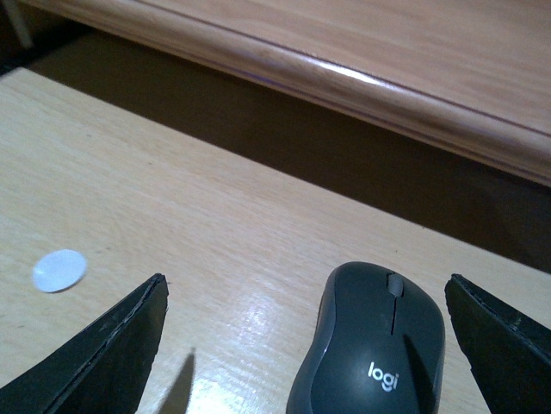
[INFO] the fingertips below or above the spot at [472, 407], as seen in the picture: above
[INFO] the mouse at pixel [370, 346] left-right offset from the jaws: 2.9 cm to the right
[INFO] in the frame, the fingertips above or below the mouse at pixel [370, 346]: above
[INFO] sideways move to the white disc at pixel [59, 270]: 11.9 cm to the left
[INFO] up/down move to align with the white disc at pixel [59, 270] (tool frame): 4.4 cm down
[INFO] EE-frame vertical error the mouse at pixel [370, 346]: 4.3 cm down
